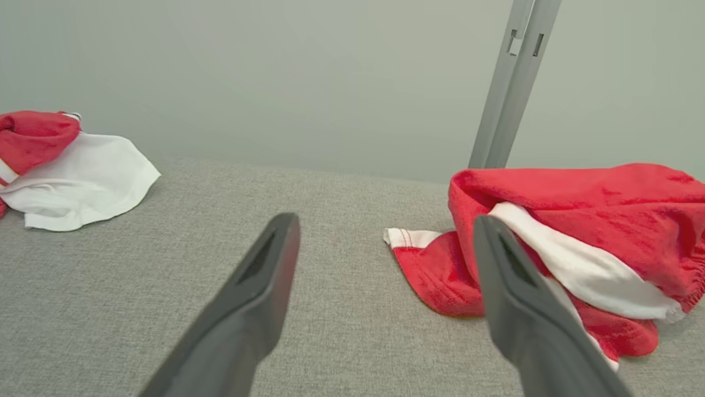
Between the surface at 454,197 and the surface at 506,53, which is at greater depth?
the surface at 506,53
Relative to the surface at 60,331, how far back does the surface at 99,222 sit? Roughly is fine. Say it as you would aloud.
nine centimetres
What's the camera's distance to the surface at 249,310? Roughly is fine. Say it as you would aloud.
eight centimetres
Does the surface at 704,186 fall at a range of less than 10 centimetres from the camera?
no
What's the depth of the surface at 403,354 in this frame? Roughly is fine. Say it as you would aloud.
twenty-five centimetres
